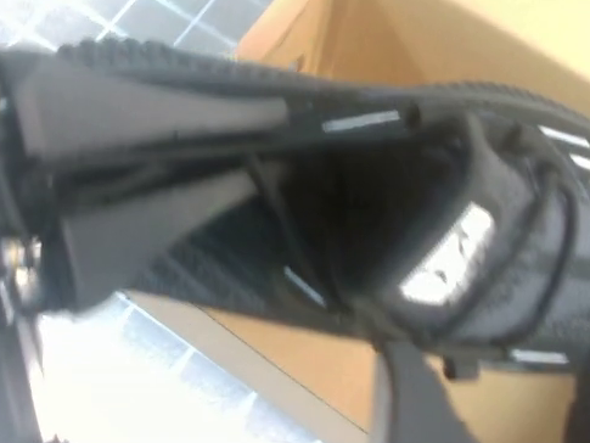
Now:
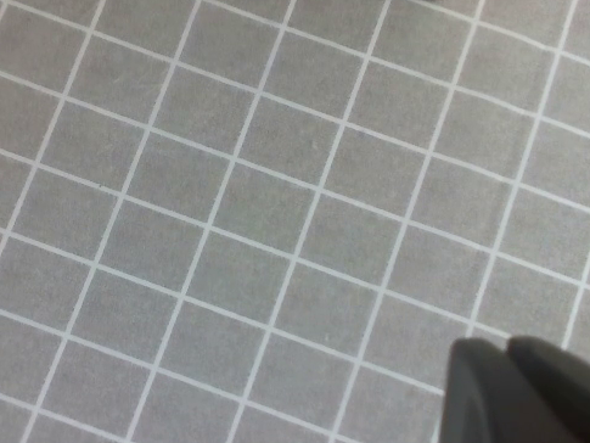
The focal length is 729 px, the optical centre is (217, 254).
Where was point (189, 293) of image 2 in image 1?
out of view
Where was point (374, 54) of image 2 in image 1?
out of view
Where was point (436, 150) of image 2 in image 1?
out of view
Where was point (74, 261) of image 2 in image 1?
out of view
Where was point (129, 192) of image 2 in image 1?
out of view
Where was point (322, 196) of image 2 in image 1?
out of view
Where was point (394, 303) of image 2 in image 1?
out of view
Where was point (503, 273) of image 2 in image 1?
out of view
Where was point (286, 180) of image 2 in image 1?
out of view
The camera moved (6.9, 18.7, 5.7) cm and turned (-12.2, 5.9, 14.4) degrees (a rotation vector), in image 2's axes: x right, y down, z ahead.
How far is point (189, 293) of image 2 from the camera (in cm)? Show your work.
Same point in image 1: out of view, so can't triangulate
Estimated depth ≈ 38.2 cm
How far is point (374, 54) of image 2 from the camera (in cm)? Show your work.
Same point in image 1: out of view, so can't triangulate
Estimated depth ≈ 40.3 cm
